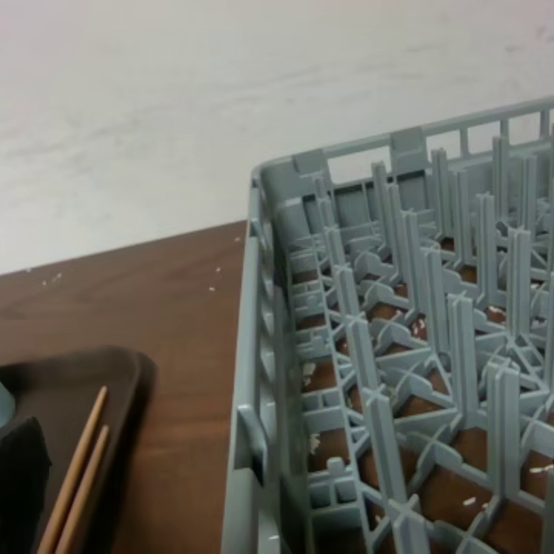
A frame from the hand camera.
### Can you tell me whether moving the gripper 40 centimeters forward would leave its fingertips short of the brown tray seen at (53, 385)? Answer yes or no.
No.

### Sideways direction to move the gripper away from the brown tray seen at (53, 385)?
Right.

